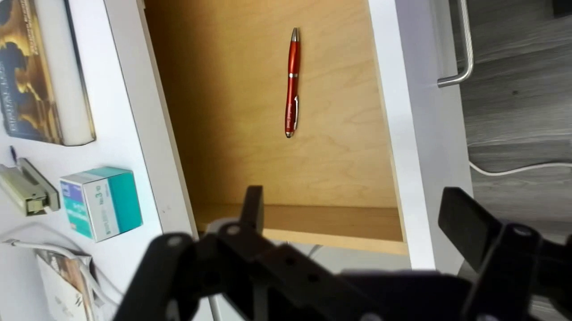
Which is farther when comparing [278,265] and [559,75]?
[559,75]

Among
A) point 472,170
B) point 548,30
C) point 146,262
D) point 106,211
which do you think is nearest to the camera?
point 146,262

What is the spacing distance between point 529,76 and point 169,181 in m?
0.916

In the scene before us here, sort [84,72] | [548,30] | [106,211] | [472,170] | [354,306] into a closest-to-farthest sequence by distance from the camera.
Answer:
[354,306] < [106,211] < [84,72] < [548,30] < [472,170]

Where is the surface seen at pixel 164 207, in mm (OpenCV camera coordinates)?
(-150, 55, 399)

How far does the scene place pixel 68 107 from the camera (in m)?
0.418

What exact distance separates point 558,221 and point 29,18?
1.197 metres

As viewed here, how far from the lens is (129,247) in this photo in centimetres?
45.5

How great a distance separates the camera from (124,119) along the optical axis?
1.267 feet

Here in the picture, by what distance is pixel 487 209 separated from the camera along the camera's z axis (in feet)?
3.224

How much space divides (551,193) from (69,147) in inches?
43.79

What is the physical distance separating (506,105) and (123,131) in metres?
0.938

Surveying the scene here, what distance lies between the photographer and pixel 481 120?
36.66 inches

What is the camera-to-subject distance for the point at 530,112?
2.825ft

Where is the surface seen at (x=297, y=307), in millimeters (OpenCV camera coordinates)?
(2, 36, 80)

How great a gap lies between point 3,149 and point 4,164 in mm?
33

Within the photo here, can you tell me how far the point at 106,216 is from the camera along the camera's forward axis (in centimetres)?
38.2

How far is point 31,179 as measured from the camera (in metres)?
0.629

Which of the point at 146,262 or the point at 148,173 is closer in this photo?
the point at 146,262

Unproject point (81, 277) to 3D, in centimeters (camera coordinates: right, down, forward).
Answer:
(-35.0, 19.7, 55.6)

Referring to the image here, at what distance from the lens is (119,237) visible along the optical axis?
46.8 cm

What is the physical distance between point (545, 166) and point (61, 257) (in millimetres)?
1141

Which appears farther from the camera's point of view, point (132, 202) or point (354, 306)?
point (132, 202)
